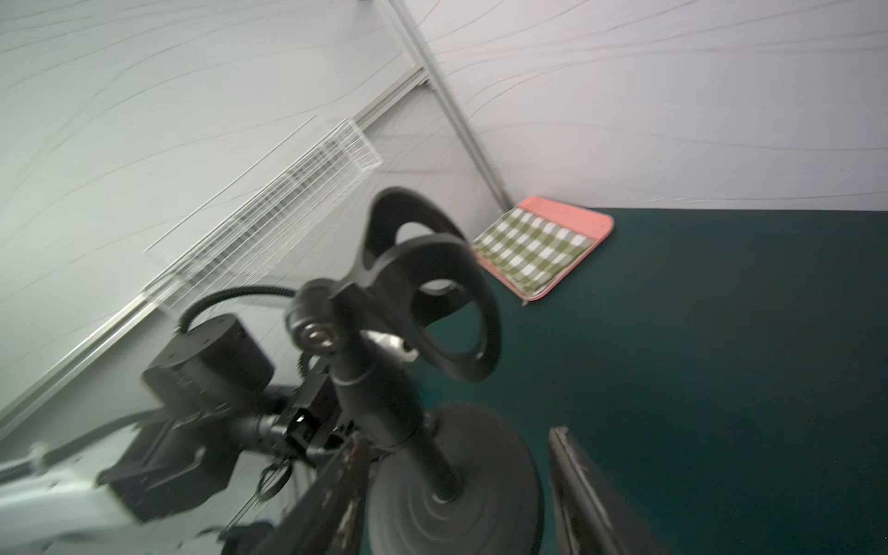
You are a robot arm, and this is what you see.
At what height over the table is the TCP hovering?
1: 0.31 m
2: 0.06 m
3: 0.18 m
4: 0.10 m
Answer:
1
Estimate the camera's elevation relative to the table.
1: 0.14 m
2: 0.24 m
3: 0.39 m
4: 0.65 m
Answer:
3
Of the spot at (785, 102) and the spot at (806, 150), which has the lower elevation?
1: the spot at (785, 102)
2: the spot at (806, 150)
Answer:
2
